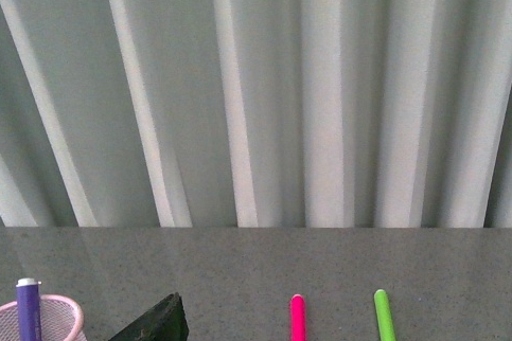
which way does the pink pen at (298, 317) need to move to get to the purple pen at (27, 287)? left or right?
left
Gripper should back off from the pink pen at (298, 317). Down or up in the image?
up
